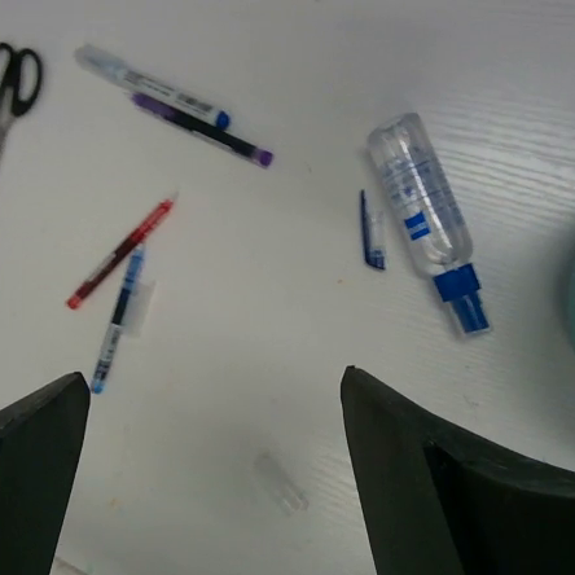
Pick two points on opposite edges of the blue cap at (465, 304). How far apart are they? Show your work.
Actual size ≈ 3.7 cm
Edges: (452, 271), (476, 332)
Size in pixels = √((476 - 452)² + (332 - 271)²) = 66 px
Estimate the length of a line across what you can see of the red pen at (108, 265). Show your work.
Actual size ≈ 11.7 cm
Edges: (69, 305), (175, 197)
Size in pixels = √((175 - 69)² + (305 - 197)²) = 151 px
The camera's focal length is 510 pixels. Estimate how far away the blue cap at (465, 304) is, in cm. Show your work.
Distance = focal length · actual size / size in pixels = 510 · 3.7 / 66 = 28.6 cm
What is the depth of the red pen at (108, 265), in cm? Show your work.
Distance = focal length · actual size / size in pixels = 510 · 11.7 / 151 = 39.5 cm
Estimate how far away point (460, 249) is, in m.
0.277
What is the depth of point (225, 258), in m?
0.350
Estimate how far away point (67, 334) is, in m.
0.400
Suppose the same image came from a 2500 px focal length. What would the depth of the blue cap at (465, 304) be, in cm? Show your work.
Distance = focal length · actual size / size in pixels = 2500 · 3.7 / 66 = 140.2 cm
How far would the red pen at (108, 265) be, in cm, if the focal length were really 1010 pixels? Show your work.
Distance = focal length · actual size / size in pixels = 1010 · 11.7 / 151 = 78.3 cm
